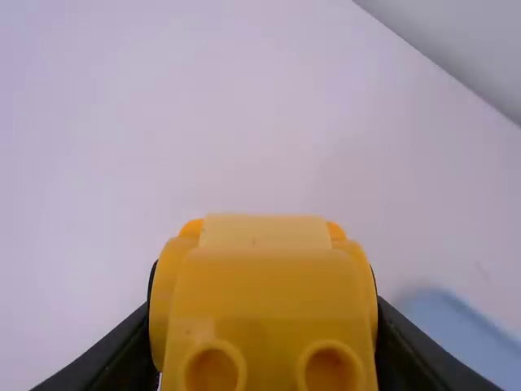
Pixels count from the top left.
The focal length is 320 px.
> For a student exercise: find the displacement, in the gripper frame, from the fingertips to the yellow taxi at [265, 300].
Right: 0.0 cm; up: 2.5 cm; back: 2.0 cm
